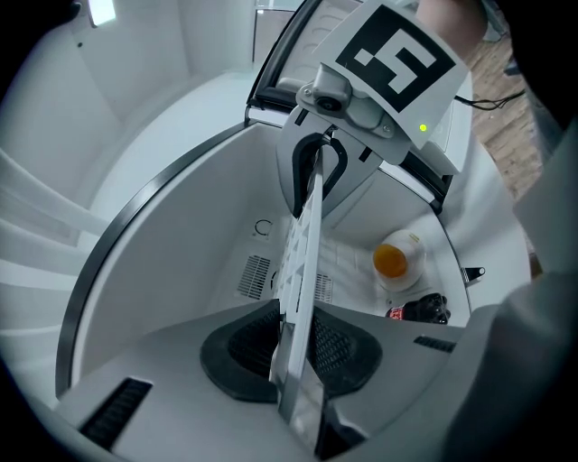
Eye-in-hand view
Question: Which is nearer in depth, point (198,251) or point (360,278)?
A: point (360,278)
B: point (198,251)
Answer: B: point (198,251)

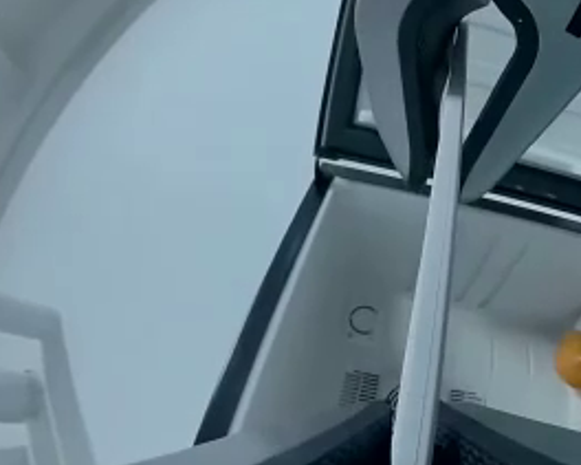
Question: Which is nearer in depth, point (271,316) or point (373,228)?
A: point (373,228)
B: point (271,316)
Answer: B: point (271,316)

